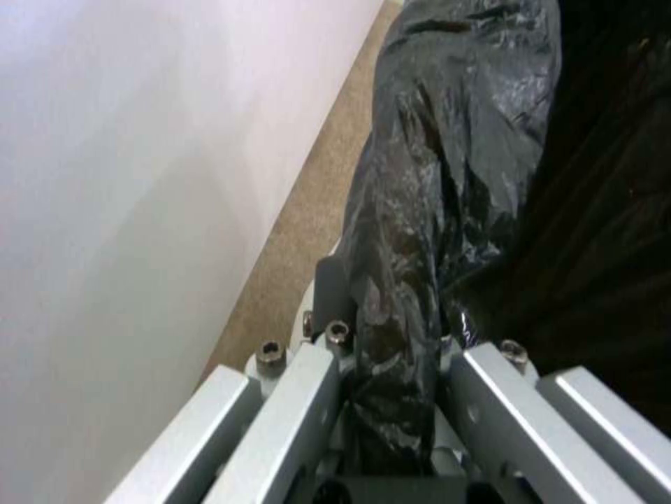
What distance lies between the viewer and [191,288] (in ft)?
1.136

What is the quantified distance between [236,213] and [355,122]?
0.394m

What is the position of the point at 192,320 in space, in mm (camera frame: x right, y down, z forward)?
(-153, 54, 365)

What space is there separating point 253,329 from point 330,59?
35.1cm

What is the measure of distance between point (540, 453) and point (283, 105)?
41.6cm

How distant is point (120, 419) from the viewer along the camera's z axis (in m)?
0.295

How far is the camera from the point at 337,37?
0.583 metres

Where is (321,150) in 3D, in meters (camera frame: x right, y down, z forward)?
(-0.025, -0.147, 0.650)

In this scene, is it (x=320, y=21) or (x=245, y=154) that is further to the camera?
(x=320, y=21)

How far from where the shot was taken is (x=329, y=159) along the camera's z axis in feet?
2.109

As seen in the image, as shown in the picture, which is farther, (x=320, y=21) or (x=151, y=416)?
(x=320, y=21)

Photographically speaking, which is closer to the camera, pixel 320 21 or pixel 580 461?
pixel 580 461

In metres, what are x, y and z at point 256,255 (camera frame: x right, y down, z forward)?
(-0.113, 0.002, 0.494)

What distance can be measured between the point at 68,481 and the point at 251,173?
26.8 centimetres

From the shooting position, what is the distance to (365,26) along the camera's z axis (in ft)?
2.671

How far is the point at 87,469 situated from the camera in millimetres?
273

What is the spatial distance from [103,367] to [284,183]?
315 mm

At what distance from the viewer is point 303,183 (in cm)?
60.0

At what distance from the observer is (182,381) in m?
0.381

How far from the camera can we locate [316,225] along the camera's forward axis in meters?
0.561

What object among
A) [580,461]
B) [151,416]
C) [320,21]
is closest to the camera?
[580,461]

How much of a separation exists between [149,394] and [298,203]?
32.2 cm

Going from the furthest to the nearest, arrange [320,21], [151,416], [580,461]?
[320,21], [151,416], [580,461]
